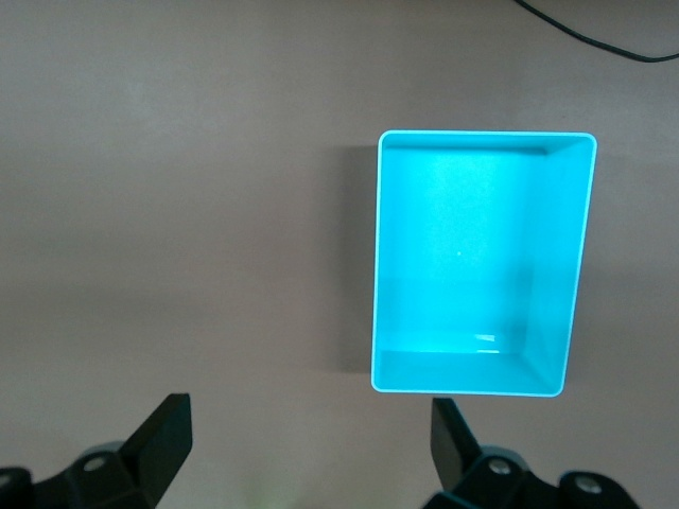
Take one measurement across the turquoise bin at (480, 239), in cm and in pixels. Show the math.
Real span ≈ 25.5 cm
Edges: (376, 259), (579, 265)
Span in the image = √((579 - 376)² + (265 - 259)²) = 203 px
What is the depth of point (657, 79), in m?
0.522
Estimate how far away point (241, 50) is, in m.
0.537
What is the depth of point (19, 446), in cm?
68.2
